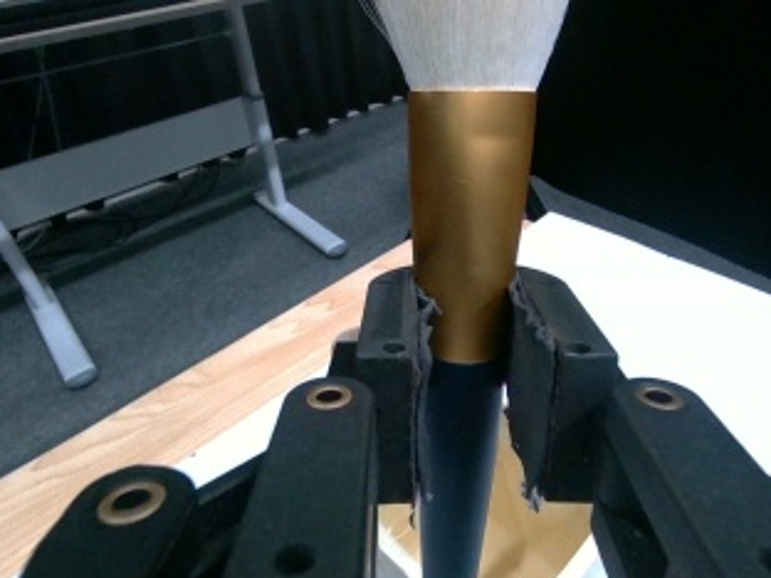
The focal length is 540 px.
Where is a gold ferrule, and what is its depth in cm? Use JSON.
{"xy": [468, 124], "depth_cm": 8.0}
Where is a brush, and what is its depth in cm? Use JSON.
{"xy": [460, 240], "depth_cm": 8.6}
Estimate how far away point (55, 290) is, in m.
1.60
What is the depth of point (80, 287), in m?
1.61
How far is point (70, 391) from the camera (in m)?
1.28
